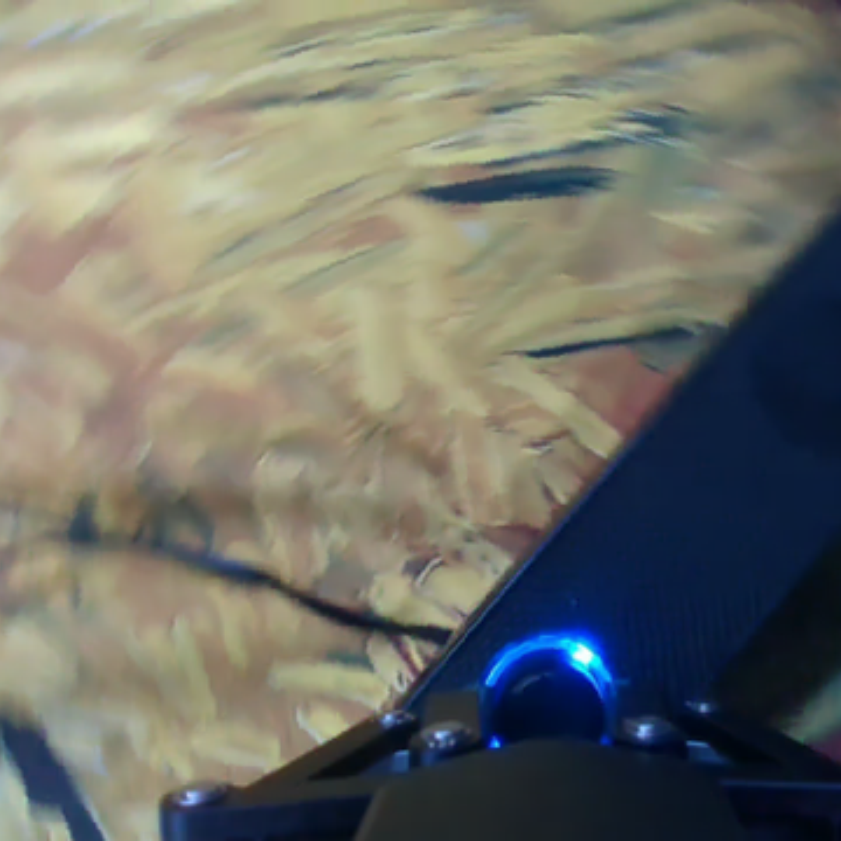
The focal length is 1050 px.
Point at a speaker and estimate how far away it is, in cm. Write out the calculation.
Pixel: (734, 489)
Edges: (629, 442), (793, 588)
Apparent size = √((793 − 629)² + (588 − 442)²) = 220 px
True size ≈ 5.7 cm
Distance = focal length × true size ÷ apparent size = 1050 × 5.7 ÷ 220 = 27.2 cm
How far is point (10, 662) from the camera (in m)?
0.307
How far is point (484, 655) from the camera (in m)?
0.257
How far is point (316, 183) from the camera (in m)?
0.328
